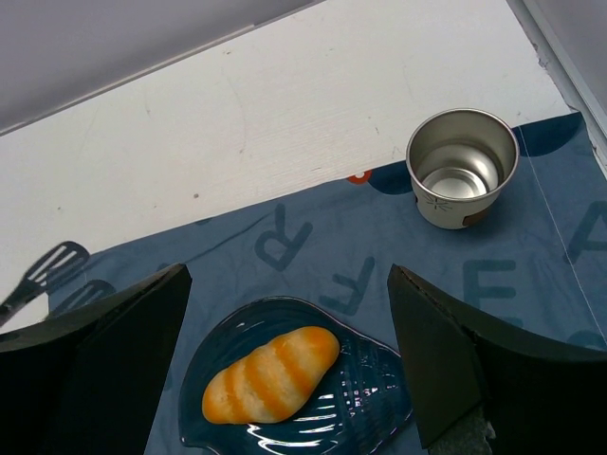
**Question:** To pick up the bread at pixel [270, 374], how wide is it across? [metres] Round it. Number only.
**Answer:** 0.06

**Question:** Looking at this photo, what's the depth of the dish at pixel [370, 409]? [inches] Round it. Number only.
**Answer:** 12

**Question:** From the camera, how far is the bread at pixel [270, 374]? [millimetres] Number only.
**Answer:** 298

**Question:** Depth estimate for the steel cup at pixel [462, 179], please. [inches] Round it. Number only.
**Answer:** 13

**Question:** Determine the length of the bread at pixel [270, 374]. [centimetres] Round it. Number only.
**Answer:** 13

